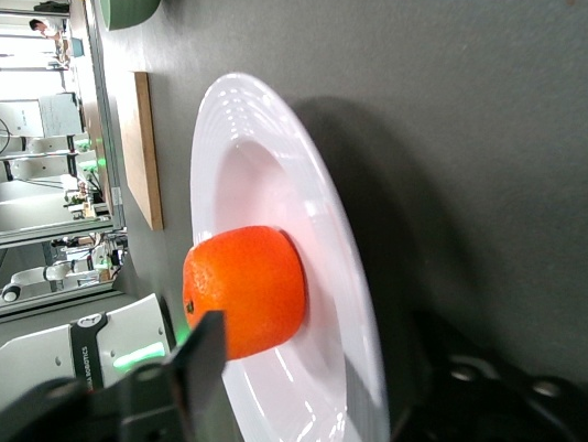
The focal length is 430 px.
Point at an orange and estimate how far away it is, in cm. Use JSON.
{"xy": [242, 272], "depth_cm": 20.3}
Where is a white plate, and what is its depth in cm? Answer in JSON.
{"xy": [314, 390], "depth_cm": 21.3}
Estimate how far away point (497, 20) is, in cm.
11.4
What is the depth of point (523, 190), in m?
0.114
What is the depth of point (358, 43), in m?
0.167
